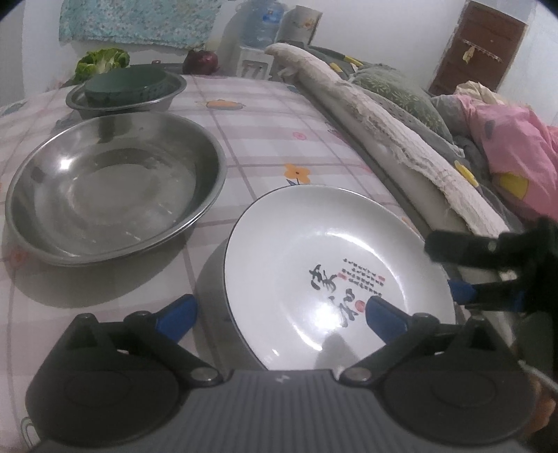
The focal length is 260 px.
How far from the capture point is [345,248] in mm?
219

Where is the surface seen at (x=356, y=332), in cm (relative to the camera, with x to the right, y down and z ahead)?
(5.2, 6.7, 17.0)

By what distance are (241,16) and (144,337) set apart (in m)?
2.18

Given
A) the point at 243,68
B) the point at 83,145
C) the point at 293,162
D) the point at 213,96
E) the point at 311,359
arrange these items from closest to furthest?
the point at 311,359 < the point at 83,145 < the point at 293,162 < the point at 213,96 < the point at 243,68

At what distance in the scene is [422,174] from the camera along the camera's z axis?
0.32m

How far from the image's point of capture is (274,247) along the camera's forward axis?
0.614 ft

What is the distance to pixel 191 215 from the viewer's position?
0.16m

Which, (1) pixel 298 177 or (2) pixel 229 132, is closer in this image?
(1) pixel 298 177

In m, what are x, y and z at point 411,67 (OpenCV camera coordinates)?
(1.426, -1.866, 2.152)

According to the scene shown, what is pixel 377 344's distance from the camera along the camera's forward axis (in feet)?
0.55

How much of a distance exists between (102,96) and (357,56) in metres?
2.47

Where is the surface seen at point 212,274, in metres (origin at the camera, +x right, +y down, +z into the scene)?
(-0.049, 0.026, 0.176)

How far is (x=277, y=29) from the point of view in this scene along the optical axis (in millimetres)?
1478

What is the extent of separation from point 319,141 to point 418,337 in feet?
1.11

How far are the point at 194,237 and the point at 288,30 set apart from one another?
212.5 cm

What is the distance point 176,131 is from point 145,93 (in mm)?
76

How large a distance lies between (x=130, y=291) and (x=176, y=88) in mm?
264

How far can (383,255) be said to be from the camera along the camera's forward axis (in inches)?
8.88

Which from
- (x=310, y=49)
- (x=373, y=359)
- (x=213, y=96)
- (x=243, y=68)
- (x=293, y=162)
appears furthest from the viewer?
(x=243, y=68)

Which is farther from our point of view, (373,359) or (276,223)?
(276,223)

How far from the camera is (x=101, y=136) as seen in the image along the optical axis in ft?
0.70

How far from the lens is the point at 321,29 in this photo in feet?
5.37
